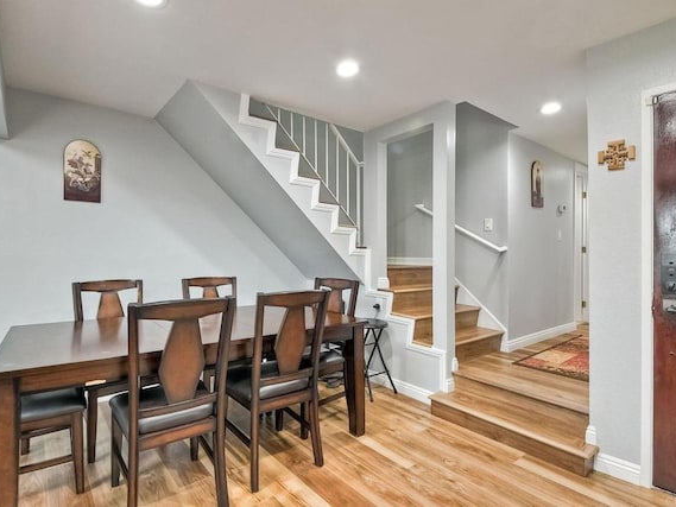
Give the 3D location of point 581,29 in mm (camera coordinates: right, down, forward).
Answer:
(1315, -1215, 2075)

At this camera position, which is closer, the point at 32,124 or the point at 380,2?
the point at 380,2

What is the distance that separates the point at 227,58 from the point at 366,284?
2210mm

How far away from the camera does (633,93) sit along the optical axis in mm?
2095

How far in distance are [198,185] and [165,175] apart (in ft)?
1.02

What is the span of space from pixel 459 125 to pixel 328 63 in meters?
2.01

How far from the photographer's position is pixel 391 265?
14.0ft

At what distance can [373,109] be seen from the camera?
322 cm

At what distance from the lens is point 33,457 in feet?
7.40

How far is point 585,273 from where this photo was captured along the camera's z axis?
16.7ft

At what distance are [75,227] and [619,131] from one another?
151 inches

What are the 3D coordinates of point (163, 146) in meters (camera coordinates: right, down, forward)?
(-1.61, -0.99, 3.41)

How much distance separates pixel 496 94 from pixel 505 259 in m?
1.71

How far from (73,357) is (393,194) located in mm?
3957

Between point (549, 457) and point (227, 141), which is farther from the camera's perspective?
point (227, 141)

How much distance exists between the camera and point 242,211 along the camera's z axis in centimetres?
386

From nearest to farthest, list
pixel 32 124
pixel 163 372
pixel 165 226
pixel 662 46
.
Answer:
1. pixel 163 372
2. pixel 662 46
3. pixel 32 124
4. pixel 165 226

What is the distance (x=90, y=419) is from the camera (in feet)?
7.24

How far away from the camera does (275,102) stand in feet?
10.0

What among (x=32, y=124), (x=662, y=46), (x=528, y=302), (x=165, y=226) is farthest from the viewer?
(x=528, y=302)

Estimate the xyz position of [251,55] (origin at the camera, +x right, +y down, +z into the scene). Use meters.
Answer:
(-0.54, -1.23, 2.32)

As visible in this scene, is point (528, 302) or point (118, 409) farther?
point (528, 302)

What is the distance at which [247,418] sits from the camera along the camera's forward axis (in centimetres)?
289
